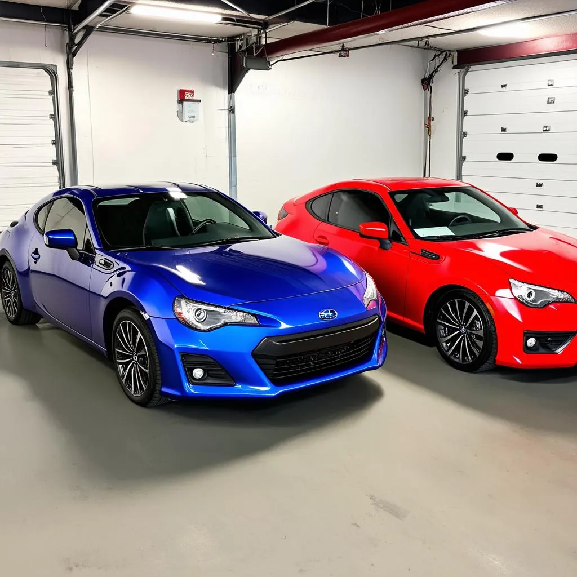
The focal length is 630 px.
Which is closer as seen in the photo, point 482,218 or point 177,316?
point 177,316

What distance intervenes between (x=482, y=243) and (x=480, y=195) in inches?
43.7

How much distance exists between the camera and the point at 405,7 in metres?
6.52

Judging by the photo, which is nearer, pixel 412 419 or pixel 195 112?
pixel 412 419

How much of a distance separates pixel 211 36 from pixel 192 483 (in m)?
7.68

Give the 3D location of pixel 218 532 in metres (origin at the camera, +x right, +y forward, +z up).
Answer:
(-0.30, 2.71, -1.05)

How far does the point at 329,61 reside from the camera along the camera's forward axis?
34.8 ft

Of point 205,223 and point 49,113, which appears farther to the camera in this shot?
point 49,113

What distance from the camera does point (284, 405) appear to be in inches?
157

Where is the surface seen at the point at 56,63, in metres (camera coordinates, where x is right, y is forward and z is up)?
(-2.99, 8.06, 2.89)

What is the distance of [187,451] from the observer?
136 inches

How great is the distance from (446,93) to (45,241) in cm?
908

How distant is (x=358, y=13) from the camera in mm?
8555

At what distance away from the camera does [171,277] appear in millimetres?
3799

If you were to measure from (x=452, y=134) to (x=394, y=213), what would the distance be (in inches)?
284

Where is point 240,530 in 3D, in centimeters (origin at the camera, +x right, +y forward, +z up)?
(-21, 272, -105)

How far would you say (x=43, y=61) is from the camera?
7961mm

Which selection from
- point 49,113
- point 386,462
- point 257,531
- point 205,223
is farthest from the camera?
point 49,113

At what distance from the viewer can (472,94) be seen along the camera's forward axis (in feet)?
37.2

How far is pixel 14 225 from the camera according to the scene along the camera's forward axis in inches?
232

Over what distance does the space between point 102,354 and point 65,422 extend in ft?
3.70

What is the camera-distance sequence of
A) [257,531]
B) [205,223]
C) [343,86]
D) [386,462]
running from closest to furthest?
1. [257,531]
2. [386,462]
3. [205,223]
4. [343,86]

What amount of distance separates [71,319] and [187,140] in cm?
524
